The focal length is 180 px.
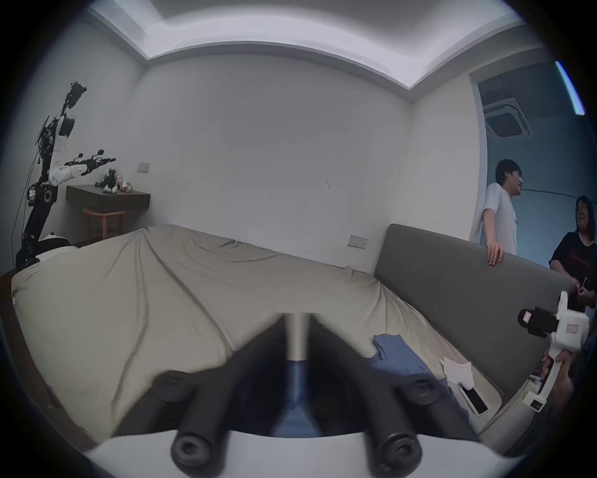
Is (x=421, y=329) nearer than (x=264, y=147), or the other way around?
(x=421, y=329)

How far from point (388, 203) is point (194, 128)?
1.929 metres

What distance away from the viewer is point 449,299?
0.672m

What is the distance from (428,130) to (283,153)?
131.6 centimetres

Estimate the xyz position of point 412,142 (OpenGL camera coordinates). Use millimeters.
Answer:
(1106, 941, -1320)

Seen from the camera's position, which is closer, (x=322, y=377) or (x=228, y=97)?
(x=322, y=377)

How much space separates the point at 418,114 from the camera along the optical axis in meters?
1.195

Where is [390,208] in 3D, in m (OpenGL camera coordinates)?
(0.856, 0.286, -1.490)

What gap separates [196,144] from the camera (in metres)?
1.262

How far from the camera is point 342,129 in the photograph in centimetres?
132.3

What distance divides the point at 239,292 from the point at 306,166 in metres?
1.108

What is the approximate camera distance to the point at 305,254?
1.522 metres

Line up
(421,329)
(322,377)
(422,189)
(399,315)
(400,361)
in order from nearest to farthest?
1. (322,377)
2. (400,361)
3. (421,329)
4. (399,315)
5. (422,189)

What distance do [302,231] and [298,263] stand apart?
293mm

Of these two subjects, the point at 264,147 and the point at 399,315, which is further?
the point at 264,147

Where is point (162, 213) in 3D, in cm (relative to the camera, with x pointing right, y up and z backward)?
(-130.8, 25.6, -135.6)

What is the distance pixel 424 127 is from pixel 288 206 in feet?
4.826

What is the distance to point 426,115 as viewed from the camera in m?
1.077

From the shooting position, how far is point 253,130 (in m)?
1.281

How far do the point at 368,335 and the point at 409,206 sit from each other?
1.166 metres

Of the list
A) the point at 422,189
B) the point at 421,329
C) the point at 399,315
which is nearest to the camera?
the point at 421,329

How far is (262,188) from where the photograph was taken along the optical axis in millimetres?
1388

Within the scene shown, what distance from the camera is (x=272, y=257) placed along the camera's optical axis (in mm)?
1323
